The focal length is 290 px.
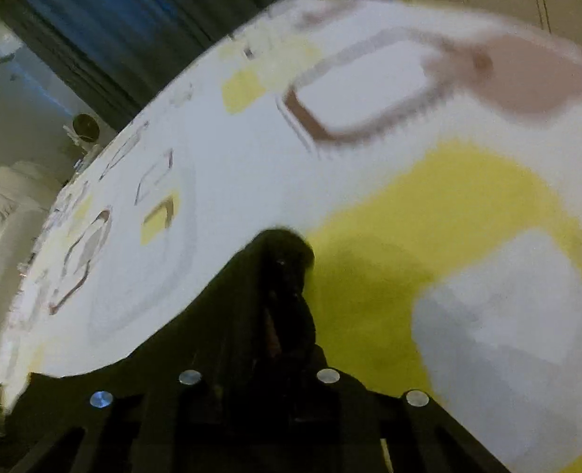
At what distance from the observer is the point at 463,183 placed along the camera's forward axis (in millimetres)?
178

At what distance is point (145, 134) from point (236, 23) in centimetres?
219.3

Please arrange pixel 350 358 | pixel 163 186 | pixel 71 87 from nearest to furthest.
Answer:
1. pixel 350 358
2. pixel 163 186
3. pixel 71 87

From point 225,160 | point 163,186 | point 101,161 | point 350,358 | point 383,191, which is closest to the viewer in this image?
point 350,358

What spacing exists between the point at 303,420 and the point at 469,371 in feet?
0.35

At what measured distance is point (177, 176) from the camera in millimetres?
427

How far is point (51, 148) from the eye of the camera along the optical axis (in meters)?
1.88

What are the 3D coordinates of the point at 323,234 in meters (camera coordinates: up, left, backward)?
(0.002, -0.025, -0.217)

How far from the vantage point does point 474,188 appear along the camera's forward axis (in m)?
0.17

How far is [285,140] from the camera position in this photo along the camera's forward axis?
0.31m

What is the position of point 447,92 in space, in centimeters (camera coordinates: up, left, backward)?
(14.1, -15.6, -22.7)

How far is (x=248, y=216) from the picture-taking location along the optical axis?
0.887 ft

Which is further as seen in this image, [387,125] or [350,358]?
[387,125]

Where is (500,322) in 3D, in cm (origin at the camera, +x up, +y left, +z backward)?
(-4.4, -11.5, -12.0)

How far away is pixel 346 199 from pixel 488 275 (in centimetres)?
12.0

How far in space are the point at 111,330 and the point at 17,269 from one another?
4.621 ft

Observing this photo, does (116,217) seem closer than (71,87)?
Yes

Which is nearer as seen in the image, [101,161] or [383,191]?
[383,191]

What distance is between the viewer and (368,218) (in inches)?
8.07

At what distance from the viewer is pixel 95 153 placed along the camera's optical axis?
6.354 ft

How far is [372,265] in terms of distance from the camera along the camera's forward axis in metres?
0.18

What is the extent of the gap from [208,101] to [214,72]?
28.1 centimetres

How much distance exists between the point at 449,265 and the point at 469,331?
4.3 cm
